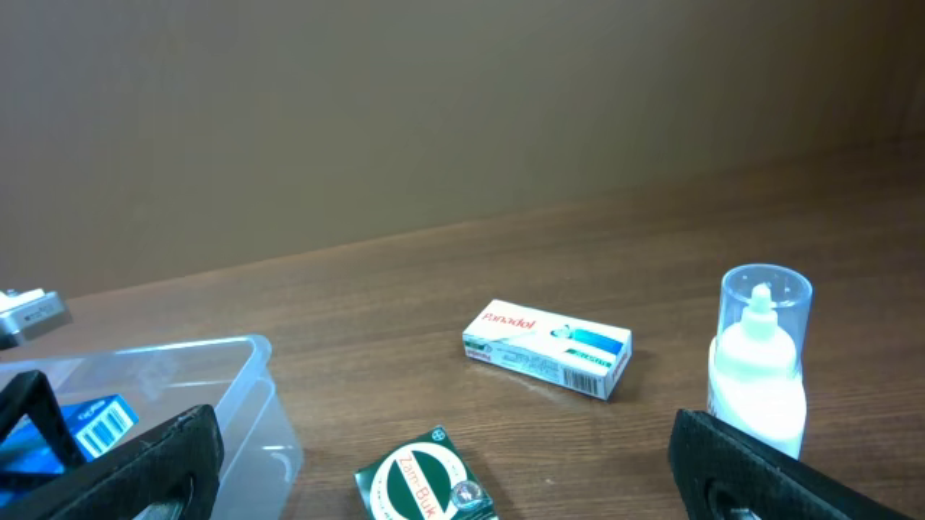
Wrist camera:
Query: From the camera's viewpoint, is the gripper to the left of the small white bottle @ (756, 395)? Answer yes or no.
Result: Yes.
Query: Which sideways direction should the gripper take to stay clear of the green Zam-Buk box @ (419, 486)?
Result: right
Query: I need the small white bottle @ (756, 395) at the container @ (168, 377). Do I move it left or right in the picture?
Result: left
